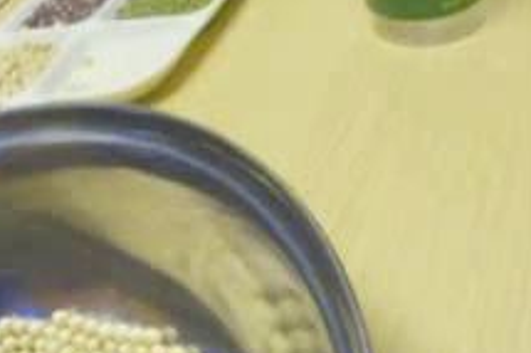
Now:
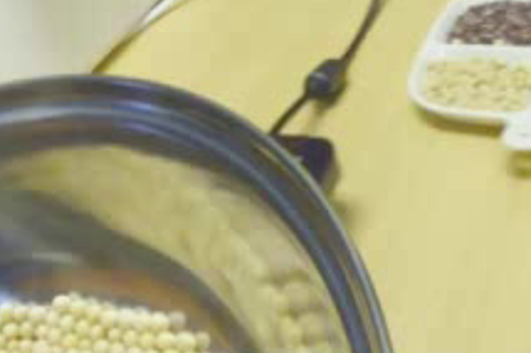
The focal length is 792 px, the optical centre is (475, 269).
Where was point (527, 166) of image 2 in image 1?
hidden
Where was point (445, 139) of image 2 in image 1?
out of view
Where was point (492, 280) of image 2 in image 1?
out of view
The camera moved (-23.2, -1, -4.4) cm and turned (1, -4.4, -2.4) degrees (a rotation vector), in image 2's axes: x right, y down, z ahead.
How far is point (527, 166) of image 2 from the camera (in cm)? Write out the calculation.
In image 1: hidden, so can't triangulate
Depth by eye ≈ 42.6 cm
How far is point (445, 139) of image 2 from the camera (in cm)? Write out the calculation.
In image 1: out of view, so can't triangulate
Depth by eye ≈ 44.8 cm
